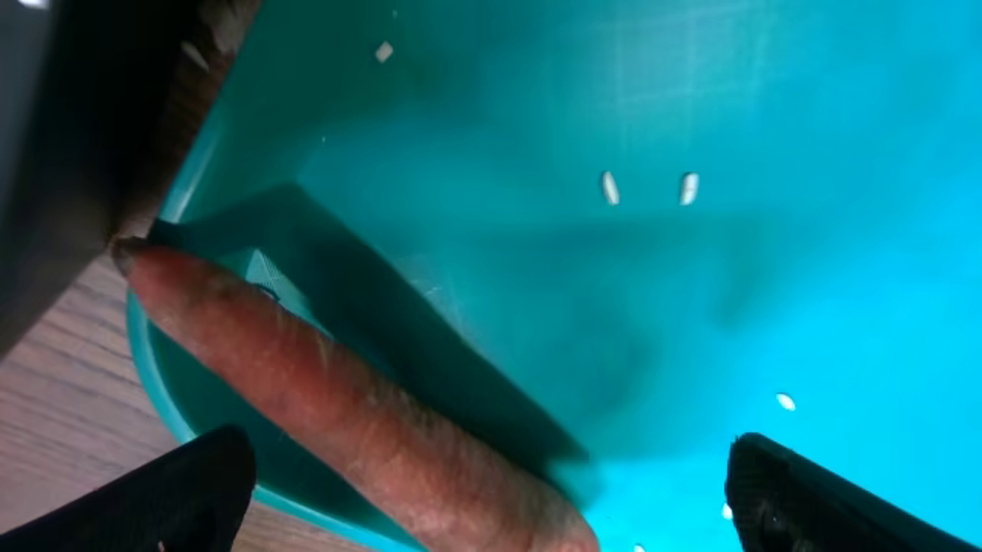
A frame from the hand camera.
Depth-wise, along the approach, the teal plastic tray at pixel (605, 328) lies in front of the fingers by 1.0in.
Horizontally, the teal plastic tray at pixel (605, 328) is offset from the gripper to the right.
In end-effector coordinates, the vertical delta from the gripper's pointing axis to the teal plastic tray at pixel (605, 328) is 0.5in up.
